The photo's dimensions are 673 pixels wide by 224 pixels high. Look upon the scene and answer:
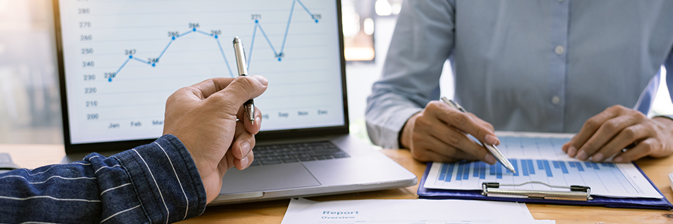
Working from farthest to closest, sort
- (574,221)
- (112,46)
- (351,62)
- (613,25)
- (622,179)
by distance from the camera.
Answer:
(351,62)
(613,25)
(112,46)
(622,179)
(574,221)

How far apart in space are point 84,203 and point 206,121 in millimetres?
139

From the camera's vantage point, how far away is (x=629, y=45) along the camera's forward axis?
3.38 ft

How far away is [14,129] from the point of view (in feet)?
8.71

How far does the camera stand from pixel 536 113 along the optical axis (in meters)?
1.13

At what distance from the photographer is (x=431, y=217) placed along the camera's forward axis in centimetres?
50

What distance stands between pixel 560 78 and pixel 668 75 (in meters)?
0.28

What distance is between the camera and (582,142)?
729 mm

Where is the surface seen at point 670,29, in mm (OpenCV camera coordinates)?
(790, -195, 1022)

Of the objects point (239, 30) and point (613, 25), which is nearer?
point (239, 30)

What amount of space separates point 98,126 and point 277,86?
0.31 meters

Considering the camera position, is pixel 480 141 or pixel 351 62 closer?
pixel 480 141

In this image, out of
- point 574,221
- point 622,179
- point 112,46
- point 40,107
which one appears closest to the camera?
point 574,221

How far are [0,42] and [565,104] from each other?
2.95 meters

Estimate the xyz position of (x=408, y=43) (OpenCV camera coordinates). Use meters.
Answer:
(0.19, -0.18, 1.15)

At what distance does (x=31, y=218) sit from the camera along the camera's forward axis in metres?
0.39

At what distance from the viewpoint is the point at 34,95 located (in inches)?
105

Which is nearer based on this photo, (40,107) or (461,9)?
(461,9)

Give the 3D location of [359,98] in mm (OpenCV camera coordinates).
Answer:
(200, -116, 3747)

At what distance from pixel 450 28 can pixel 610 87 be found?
0.41 metres

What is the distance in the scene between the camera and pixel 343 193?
0.60 m

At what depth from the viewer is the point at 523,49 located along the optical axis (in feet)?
3.57

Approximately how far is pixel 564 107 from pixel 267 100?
79 centimetres
